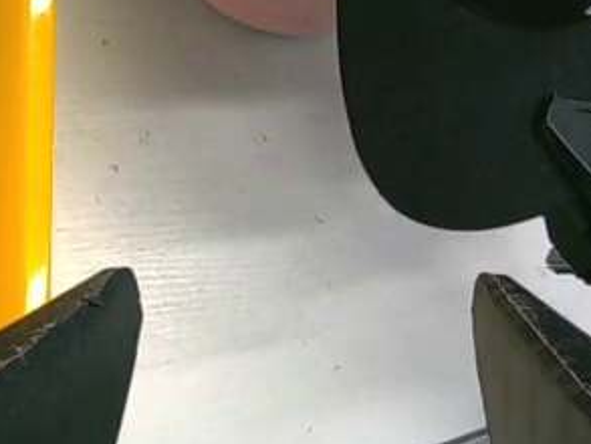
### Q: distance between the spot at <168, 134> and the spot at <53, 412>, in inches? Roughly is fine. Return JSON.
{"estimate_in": 11}

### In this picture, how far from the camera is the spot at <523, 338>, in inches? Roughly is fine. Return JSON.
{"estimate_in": 4}

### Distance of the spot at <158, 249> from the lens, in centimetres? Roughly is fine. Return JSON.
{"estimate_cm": 38}

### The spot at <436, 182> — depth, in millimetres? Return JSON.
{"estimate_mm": 280}

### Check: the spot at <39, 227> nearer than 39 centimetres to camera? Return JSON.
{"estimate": true}

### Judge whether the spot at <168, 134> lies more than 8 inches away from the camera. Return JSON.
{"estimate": true}

